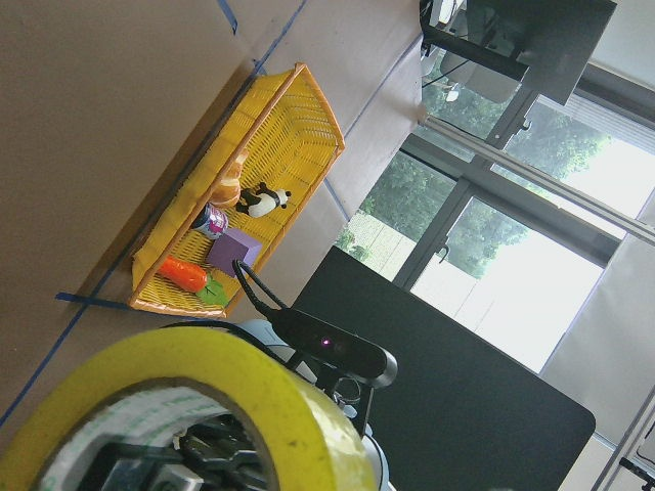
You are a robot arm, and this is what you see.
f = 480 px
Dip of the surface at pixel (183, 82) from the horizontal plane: 0 degrees
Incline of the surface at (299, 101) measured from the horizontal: 65 degrees
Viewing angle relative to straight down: 73 degrees
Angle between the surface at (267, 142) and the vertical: 89 degrees
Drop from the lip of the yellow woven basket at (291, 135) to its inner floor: 2.3 inches
